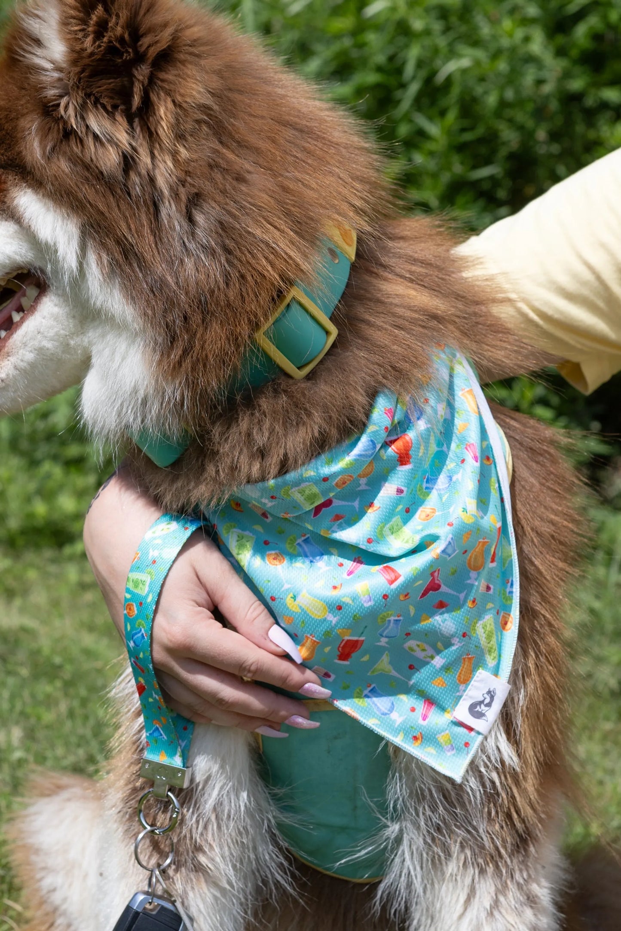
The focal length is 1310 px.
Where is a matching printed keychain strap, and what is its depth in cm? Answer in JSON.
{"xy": [141, 662], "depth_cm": 91.0}
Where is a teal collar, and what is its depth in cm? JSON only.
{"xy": [283, 335], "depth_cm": 88.6}
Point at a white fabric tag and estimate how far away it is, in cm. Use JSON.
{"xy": [481, 702], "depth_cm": 92.8}
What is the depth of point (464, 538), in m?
0.905
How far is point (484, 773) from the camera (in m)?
0.958
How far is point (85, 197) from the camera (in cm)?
86.6
